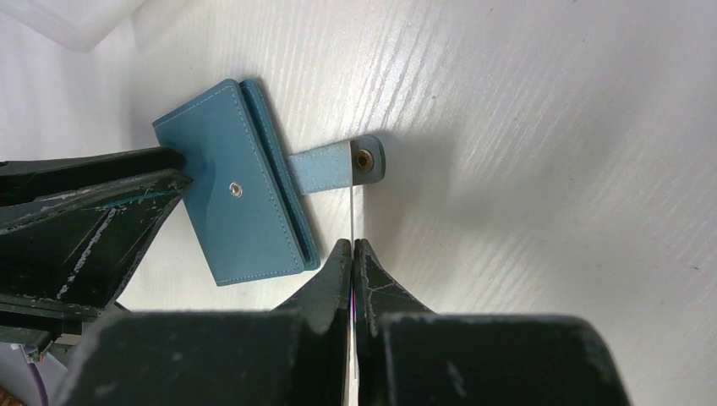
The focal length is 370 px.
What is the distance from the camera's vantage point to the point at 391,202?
6.82 inches

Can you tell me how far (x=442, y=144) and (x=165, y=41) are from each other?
0.16 metres

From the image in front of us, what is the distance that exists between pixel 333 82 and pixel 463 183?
73 mm

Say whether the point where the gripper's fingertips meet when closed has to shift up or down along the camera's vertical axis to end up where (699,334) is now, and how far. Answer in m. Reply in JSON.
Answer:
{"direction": "down", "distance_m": 0.032}

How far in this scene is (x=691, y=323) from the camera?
0.446 feet

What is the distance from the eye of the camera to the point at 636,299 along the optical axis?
14.1cm

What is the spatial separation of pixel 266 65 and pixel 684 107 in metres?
0.17

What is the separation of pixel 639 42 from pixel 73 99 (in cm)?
32.1

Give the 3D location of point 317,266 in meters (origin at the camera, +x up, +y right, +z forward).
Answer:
(-0.033, -0.021, 0.197)

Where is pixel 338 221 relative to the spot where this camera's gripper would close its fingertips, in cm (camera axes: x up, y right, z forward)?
(0.8, -0.8, 4.0)

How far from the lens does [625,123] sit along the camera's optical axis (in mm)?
125

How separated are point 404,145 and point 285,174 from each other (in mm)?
64

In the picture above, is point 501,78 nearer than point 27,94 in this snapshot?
Yes

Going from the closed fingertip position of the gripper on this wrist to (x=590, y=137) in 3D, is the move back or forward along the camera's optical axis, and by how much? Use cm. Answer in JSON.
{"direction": "back", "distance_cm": 1.9}

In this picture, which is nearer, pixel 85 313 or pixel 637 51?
pixel 637 51

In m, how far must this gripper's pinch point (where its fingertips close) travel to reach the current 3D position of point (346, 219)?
0.04

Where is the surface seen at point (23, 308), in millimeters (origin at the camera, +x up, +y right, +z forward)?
(-46, -149, 162)

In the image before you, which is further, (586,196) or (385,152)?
(385,152)

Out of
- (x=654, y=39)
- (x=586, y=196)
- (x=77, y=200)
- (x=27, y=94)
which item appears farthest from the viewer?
(x=27, y=94)

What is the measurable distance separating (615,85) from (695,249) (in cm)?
6.5

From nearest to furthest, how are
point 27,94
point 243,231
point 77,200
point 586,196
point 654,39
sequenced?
1. point 654,39
2. point 586,196
3. point 77,200
4. point 243,231
5. point 27,94

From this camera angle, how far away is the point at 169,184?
0.615 feet

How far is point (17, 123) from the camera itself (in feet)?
0.97

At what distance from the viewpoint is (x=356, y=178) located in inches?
6.77

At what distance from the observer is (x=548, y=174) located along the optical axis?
14.0 cm

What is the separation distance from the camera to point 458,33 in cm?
13.8

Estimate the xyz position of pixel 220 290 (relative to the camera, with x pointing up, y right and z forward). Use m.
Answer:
(-0.060, -0.095, 0.253)
